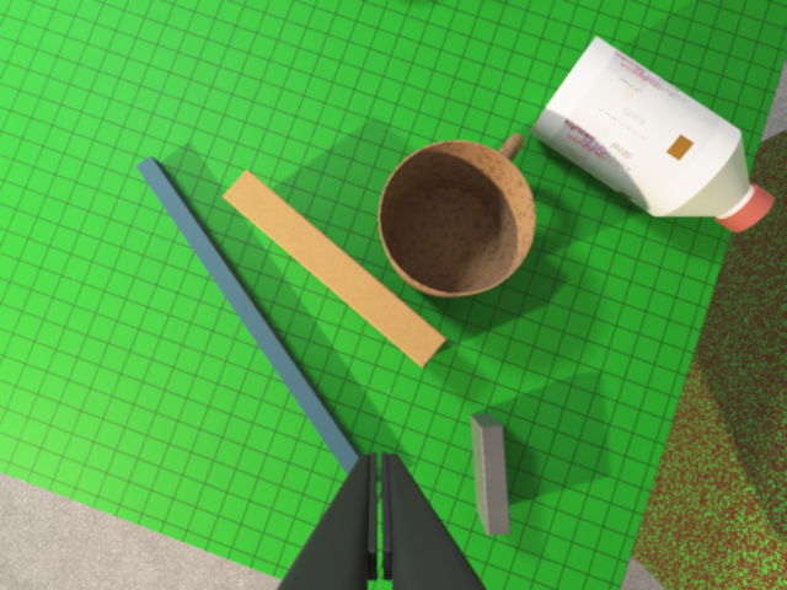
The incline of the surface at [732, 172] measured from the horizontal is 35°.
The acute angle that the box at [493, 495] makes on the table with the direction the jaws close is 88°.
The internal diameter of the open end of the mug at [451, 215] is 9 cm.
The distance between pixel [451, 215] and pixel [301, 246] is 11 cm.
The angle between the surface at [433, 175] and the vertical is 4°.
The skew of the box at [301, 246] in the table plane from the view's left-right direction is 40°.
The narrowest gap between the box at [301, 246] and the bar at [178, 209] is 3 cm.
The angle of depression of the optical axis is 86°.
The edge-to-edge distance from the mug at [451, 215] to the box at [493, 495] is 8 cm.
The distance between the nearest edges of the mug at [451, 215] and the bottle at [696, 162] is 2 cm.
